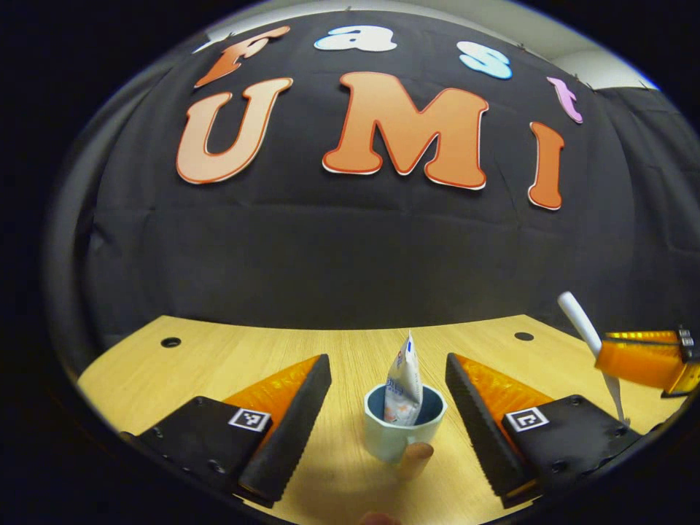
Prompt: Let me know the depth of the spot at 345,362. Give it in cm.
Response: 46.2

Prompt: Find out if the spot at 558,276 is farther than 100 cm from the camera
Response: No

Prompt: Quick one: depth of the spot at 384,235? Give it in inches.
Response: 20.6

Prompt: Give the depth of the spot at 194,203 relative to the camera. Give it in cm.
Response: 49.1

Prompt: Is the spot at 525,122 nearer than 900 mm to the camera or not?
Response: Yes

